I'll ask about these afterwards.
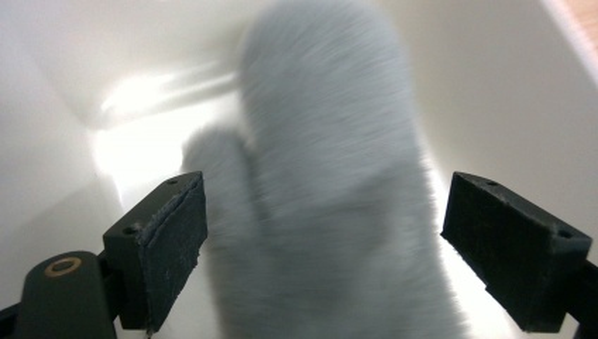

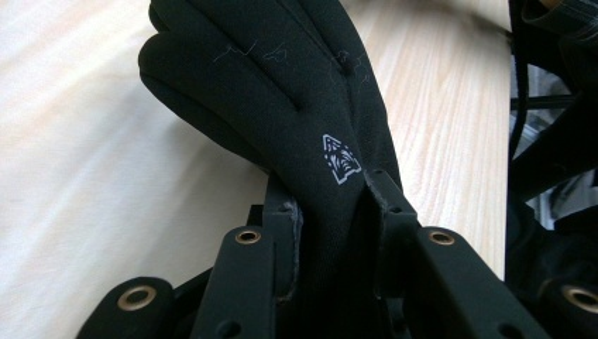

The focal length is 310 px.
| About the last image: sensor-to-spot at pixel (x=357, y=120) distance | 0.116 m |
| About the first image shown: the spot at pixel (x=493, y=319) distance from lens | 0.173 m |
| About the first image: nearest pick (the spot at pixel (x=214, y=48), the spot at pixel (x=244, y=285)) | the spot at pixel (x=244, y=285) |
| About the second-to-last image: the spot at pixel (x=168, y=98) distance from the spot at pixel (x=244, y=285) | 0.116 m |
